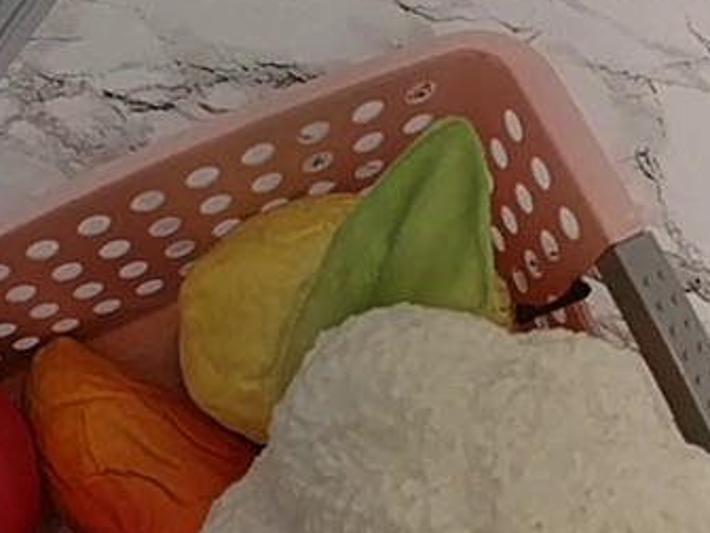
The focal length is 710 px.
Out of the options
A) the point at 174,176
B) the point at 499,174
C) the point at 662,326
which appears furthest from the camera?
the point at 499,174

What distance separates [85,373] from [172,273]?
1.59 inches

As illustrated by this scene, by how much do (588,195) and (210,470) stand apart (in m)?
0.12

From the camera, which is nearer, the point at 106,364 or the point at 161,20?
the point at 106,364

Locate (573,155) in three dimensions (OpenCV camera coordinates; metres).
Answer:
(0.051, -0.026, 0.160)

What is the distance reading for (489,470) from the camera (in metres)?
0.09

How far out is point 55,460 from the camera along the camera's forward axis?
0.18m

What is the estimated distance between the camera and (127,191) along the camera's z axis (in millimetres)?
165

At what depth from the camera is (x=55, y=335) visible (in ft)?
0.70

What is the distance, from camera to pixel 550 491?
0.282ft

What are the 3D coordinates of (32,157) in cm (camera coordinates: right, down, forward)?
(-12.4, -4.2, 25.5)

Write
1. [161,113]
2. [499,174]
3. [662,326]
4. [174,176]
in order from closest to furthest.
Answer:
[662,326] → [174,176] → [499,174] → [161,113]

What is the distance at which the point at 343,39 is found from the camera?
26.7 cm

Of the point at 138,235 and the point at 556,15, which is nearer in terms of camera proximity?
the point at 138,235

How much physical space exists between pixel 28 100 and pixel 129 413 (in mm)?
148

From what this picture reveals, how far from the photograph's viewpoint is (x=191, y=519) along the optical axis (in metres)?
0.17

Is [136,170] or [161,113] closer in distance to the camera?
[136,170]

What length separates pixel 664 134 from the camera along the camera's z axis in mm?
255

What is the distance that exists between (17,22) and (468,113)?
8.68 inches

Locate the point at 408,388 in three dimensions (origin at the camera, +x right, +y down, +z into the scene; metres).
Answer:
(0.007, 0.017, 0.099)

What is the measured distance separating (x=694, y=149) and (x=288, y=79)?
158mm

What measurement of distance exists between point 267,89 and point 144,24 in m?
0.06

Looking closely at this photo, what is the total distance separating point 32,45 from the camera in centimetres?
27.0
